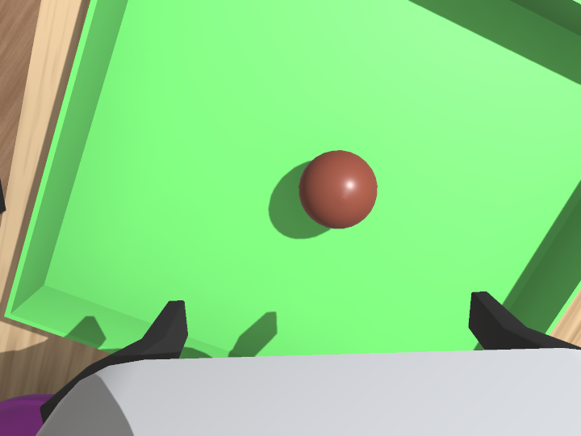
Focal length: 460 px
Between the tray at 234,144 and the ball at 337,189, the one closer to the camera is the ball.
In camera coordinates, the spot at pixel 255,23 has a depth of 22.2 cm.
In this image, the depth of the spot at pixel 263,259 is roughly 26.0 cm.
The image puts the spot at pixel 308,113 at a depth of 23.5 cm.
